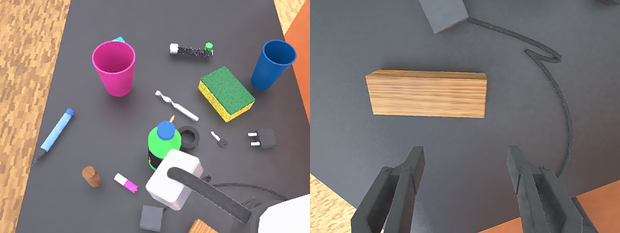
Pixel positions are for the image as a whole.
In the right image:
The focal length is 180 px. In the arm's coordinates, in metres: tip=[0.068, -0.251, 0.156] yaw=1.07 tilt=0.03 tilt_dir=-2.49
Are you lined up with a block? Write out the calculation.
Block: pixel (427, 93)
Spot straight below the gripper: (467, 107)
Offset right in the picture ~ -0.045 m
Offset up in the picture ~ 0.034 m
Picture right, in the arm's axes = (cos(yaw), sin(yaw)) = (cos(1.07), sin(1.07)) = (0.480, 0.877)
Picture up, in the arm's axes = (-sin(yaw), cos(yaw)) = (-0.877, 0.480)
Move = offset right * picture right + offset up * picture up = -0.045 * (0.480, 0.877) + 0.034 * (-0.877, 0.480) = (-0.051, -0.023) m
Target = tip + move = (0.068, -0.251) + (-0.051, -0.023) = (0.017, -0.274) m
Length of the move = sqrt((-0.051)**2 + (-0.023)**2) = 0.056 m
Lined up (within 0.02 m)? 0.056 >= 0.02, so no
